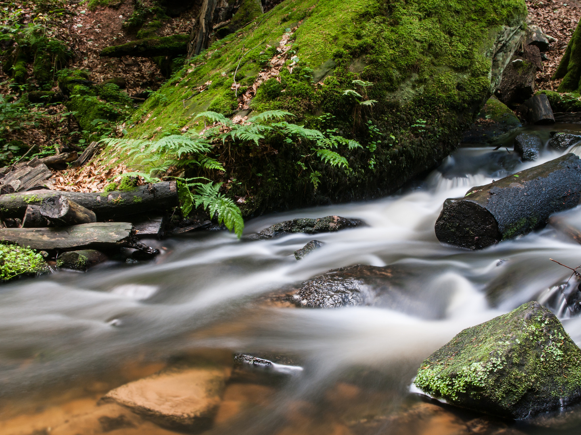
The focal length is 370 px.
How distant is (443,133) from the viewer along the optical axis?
262 inches

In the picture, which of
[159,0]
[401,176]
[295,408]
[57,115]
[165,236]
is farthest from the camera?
[159,0]

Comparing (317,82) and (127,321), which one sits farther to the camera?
(317,82)

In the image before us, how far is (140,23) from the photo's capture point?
12818 millimetres

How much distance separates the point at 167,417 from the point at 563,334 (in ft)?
7.99

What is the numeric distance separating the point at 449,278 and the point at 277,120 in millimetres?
3202

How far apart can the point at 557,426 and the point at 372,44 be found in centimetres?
576

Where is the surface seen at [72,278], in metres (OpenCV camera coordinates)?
(-2.57, 0.72, 4.42)

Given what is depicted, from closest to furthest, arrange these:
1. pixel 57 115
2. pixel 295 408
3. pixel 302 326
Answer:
pixel 295 408, pixel 302 326, pixel 57 115

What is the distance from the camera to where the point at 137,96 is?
1025 cm

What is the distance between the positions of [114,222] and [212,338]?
8.42ft

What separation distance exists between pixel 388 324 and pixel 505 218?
2276 millimetres

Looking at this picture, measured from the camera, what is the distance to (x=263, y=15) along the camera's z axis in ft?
28.8

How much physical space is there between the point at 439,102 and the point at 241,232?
4365 mm

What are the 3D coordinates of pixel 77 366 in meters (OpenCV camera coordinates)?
(-1.59, 1.11, 2.80)

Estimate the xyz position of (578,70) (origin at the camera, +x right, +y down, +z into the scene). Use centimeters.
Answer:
(938, -479, 1191)

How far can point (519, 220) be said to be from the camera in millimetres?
4518

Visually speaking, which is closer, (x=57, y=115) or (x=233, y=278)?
(x=233, y=278)

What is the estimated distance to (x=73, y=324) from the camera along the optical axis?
3510 millimetres

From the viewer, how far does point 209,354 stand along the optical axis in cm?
288

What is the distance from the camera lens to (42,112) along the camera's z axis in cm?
873

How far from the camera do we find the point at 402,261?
14.6ft

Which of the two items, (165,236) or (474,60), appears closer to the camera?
(165,236)
